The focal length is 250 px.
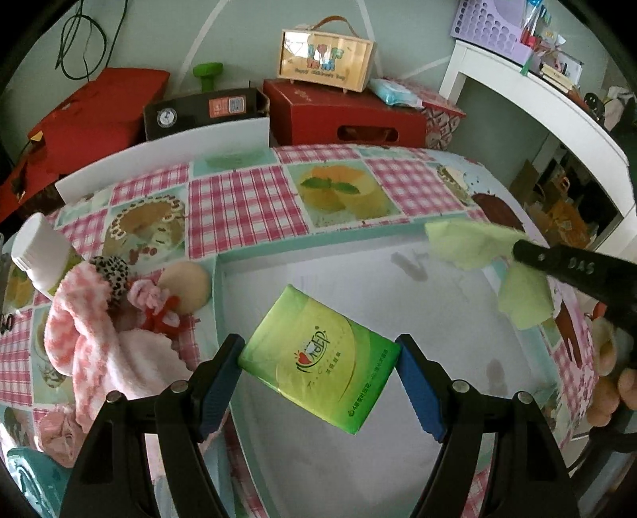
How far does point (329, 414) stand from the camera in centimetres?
9.1

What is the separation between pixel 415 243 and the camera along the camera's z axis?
24.9 cm

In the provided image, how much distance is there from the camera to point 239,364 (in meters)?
0.100

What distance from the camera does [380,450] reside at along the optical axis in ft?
0.458

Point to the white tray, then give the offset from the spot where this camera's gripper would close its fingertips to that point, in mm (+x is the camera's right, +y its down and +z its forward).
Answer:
(398, 259), offset (81, -49, 104)

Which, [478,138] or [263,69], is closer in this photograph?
[263,69]

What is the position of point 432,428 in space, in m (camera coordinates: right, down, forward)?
(0.039, 0.053, 0.064)

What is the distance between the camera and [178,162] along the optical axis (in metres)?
0.303

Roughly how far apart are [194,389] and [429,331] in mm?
190

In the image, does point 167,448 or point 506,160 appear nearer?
point 167,448

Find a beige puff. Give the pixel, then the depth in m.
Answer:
(187, 287), 0.179 m

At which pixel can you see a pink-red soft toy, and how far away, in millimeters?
(159, 307), 147 millimeters

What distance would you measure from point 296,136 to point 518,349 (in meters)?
0.454

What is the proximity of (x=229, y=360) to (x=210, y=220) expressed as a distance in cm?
18.5

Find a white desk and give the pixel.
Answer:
(557, 104)

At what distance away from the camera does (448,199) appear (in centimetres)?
31.4

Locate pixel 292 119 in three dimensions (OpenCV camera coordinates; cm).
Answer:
(-4.3, -26.4, 35.7)

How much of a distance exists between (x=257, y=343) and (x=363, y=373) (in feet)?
0.157

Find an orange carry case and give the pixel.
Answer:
(327, 56)

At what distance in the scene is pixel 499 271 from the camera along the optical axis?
0.225 metres

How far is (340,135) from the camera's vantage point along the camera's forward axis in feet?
1.337

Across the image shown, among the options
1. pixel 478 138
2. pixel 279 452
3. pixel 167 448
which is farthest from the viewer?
pixel 478 138

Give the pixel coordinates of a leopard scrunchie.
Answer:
(112, 275)
